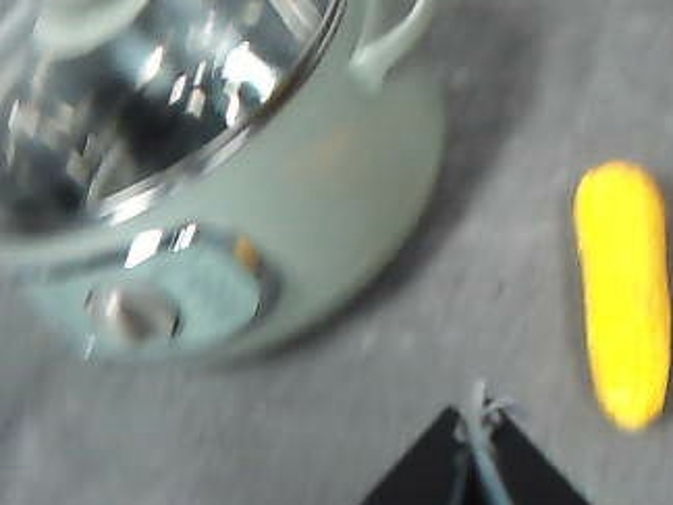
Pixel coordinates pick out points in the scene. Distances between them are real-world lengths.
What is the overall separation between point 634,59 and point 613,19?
3.8 centimetres

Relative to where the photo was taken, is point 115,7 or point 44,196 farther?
point 44,196

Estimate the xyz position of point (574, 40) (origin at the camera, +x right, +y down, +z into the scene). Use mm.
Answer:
(141, -127, 543)

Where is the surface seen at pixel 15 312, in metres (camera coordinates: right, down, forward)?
(-0.199, 0.038, 0.630)

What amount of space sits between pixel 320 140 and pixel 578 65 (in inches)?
7.28

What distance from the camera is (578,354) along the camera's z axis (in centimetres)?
42.3

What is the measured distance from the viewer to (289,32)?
0.562 metres

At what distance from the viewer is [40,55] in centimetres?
55.8

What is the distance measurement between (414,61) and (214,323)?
16.6 cm

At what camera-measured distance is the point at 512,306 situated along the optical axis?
456 millimetres

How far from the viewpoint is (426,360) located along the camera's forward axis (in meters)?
0.461

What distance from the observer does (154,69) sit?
1.907 ft

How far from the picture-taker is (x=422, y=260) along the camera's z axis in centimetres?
50.0

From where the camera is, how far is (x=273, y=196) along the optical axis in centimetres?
42.8

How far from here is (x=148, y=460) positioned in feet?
1.663

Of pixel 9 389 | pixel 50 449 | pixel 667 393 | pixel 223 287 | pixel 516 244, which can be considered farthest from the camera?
pixel 9 389

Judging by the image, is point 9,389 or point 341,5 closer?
point 341,5

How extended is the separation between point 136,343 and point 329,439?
0.102 metres

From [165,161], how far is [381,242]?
0.598 feet

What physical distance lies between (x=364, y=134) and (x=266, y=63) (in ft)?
0.499

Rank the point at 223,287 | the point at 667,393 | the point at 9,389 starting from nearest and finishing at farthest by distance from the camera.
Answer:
1. the point at 667,393
2. the point at 223,287
3. the point at 9,389

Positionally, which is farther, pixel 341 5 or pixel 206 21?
pixel 206 21

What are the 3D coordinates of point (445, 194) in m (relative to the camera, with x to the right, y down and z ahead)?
(0.060, -0.033, 0.520)
